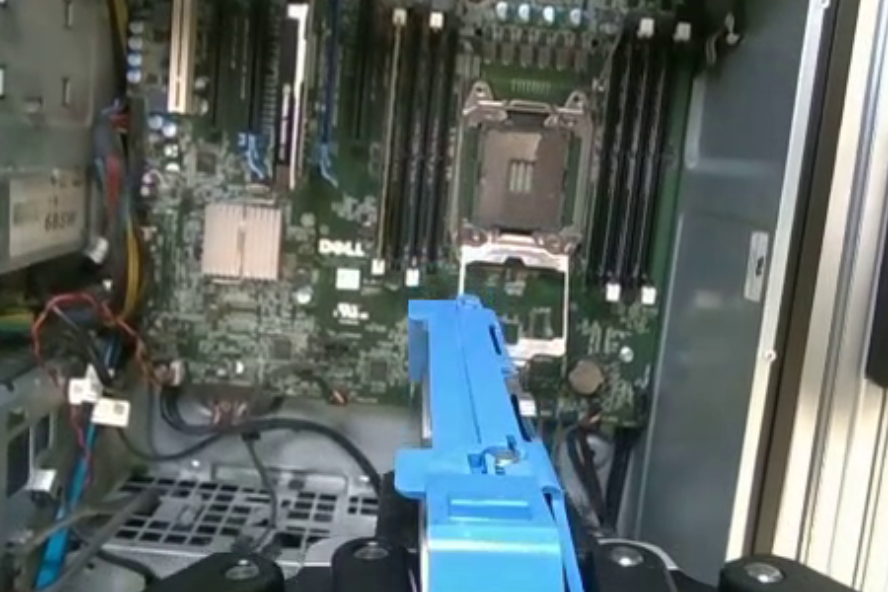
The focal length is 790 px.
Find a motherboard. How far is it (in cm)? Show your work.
Pixel: (423, 99)
Edge pixels: (149, 124), (679, 156)
Apparent size = sqrt((679 - 149)**2 + (156 - 124)**2) = 531 px
Actual size ~ 30.9 cm
Distance = focal length * actual size / apparent size = 790 * 30.9 / 531 = 46.0 cm
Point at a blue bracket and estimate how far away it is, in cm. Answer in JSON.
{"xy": [502, 583], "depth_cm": 10.3}
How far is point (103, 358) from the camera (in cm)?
42.3
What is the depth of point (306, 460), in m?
0.498
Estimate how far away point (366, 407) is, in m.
0.490
